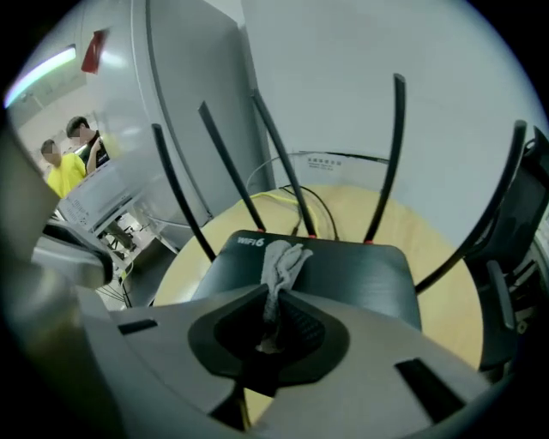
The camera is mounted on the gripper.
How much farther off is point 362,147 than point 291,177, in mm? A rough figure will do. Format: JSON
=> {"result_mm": 154}
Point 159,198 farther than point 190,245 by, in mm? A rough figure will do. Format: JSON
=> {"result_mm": 70}
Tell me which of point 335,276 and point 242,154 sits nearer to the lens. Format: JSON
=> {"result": "point 335,276"}
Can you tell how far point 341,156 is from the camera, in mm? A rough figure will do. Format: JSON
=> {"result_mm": 330}
